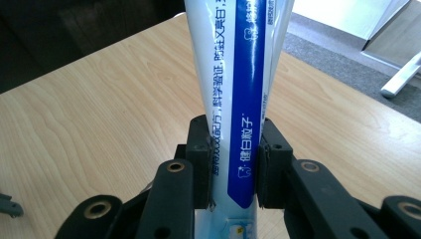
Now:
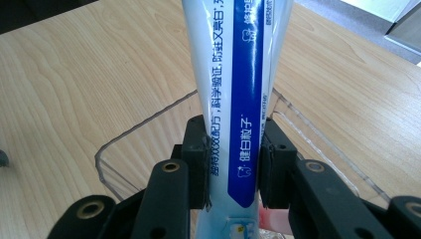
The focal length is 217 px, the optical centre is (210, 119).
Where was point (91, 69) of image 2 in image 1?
[93, 120]
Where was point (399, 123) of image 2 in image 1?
[362, 155]
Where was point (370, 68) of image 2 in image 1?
[337, 104]
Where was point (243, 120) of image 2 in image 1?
moved
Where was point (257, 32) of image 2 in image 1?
moved
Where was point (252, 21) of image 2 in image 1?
moved
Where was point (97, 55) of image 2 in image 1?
[98, 106]
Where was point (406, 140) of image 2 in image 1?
[368, 170]
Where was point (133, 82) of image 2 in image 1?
[131, 130]
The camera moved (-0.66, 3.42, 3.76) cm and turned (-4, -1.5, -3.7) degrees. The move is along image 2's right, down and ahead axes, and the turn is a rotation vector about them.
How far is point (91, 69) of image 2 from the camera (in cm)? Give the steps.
Same point in image 1: (93, 120)
Lens distortion: small
Corrected for the turn = (93, 120) rotated by (4, 1.5, 3.7) degrees = (101, 98)
Disparity in y = 98 - 69 = 29 px
Pixels from centre = 98 - 119 = -21 px
Depth = (focal length × move down - pixels from centre × move ahead) / disparity = (217 × 3.42 - (-21) × 3.76) / 29 = (742.14 - (-78.96)) / 29 = 821.1 / 29 = 28.3 cm
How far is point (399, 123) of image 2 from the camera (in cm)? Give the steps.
Same point in image 1: (362, 155)
Lens distortion: small
Corrected for the turn = (362, 155) rotated by (4, 1.5, 3.7) degrees = (367, 150)
Disparity in x = 367 - 399 = -32 px
Pixels from centre = 367 - 210 = 157 px
Depth = (focal length × move right - pixels from centre × move ahead) / disparity = (217 × (-0.66) - 157 × 3.76) / (-32) = (-143.22 - 590.32) / (-32) = -733.54 / (-32) = 22.9 cm
